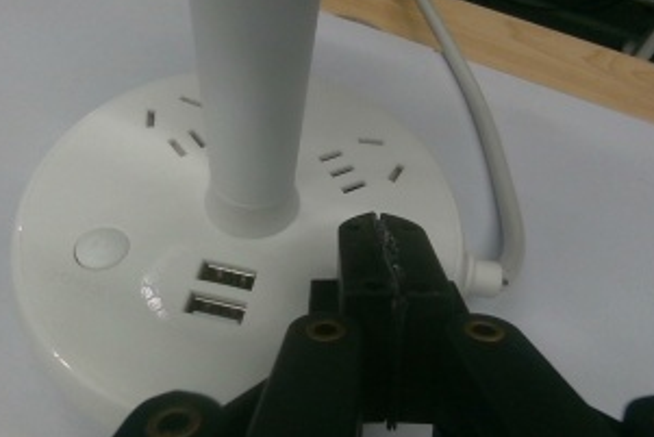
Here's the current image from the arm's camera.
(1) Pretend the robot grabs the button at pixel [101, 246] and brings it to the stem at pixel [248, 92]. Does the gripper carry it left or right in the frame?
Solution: right
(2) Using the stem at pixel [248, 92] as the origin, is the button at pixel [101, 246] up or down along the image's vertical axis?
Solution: down
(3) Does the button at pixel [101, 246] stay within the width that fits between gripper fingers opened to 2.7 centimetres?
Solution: yes
